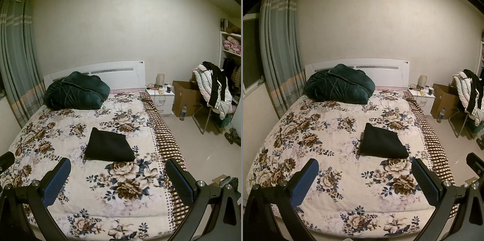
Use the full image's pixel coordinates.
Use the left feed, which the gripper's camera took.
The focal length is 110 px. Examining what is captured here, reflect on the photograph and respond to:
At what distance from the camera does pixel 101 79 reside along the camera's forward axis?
182.6 centimetres

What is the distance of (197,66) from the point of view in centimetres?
178.0

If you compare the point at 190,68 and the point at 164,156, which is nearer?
the point at 164,156

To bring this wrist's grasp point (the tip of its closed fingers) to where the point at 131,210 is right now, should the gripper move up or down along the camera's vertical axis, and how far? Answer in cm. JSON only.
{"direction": "down", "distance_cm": 45.7}

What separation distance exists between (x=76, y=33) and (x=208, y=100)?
2.333 meters

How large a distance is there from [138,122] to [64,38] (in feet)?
6.060

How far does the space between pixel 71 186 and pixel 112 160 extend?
0.344 meters

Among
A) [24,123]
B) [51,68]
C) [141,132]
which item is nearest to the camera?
[141,132]

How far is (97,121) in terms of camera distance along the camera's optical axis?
3.801ft

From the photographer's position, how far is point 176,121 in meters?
1.905

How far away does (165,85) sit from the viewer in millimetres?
1977

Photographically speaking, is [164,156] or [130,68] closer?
[164,156]

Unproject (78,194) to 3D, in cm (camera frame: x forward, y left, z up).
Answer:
(56.5, 26.2, -45.6)

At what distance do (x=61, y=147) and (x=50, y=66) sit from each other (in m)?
1.636

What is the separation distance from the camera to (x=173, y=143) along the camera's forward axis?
2.825 ft

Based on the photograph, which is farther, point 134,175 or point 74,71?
point 74,71

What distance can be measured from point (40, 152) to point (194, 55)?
282.4cm

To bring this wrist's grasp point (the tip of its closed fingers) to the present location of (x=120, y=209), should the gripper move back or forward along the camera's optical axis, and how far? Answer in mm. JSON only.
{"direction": "forward", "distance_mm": 372}

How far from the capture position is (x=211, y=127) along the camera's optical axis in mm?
1712

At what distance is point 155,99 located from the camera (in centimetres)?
177.0

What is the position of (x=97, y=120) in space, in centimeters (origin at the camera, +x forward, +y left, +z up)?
(118.1, 23.7, 0.2)

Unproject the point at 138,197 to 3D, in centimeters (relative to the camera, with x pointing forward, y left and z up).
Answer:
(54.8, -10.5, -44.1)

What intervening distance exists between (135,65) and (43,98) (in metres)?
1.789

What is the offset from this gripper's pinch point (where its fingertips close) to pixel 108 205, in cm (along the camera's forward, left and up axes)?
(38.9, 6.5, -44.2)

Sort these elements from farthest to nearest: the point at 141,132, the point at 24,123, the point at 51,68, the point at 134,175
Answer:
the point at 51,68
the point at 24,123
the point at 141,132
the point at 134,175

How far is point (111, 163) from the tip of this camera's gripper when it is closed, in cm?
67.9

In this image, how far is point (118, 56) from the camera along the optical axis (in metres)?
1.696
